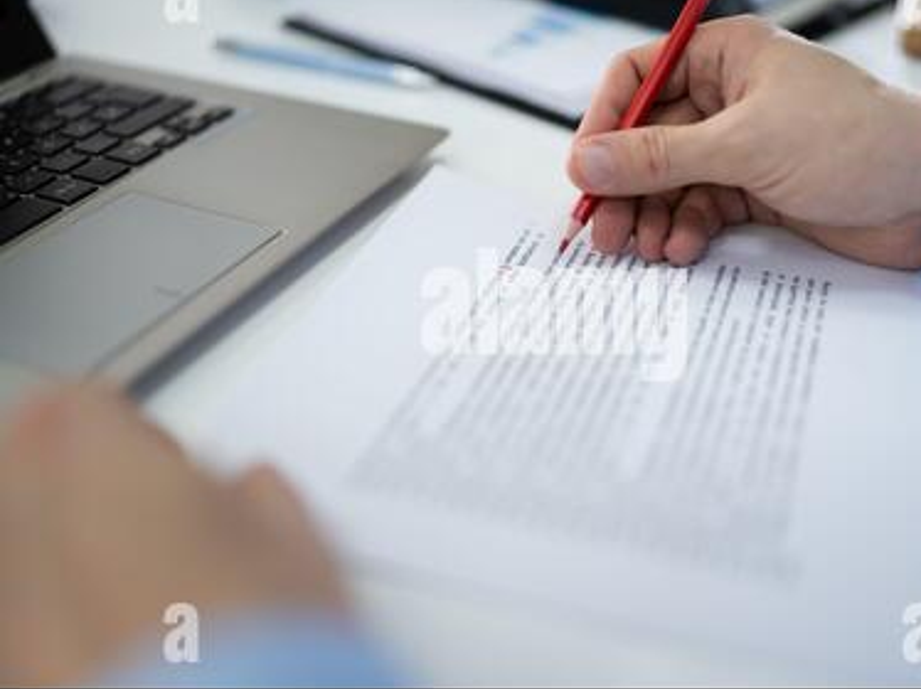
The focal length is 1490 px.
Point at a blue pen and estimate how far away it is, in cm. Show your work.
Location: (331, 65)
Endpoints: (217, 45), (437, 82)
Span in the image = sqrt((437 - 217)^2 + (82 - 45)^2) = 223 px
Physical span ≈ 11.7 cm
Distance from the camera = focal length * physical span / span in the image = 1490 * 11.7 / 223 = 78.2 cm
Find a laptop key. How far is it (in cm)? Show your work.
Location: (148, 116)
Endpoints: (112, 134), (193, 102)
Span in the image = sqrt((193 - 112)^2 + (134 - 102)^2) = 87 px
Physical span ≈ 4.0 cm
Distance from the camera = focal length * physical span / span in the image = 1490 * 4.0 / 87 = 68.5 cm
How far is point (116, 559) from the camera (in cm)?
50.1
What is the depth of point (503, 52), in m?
0.793
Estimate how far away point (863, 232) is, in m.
0.650
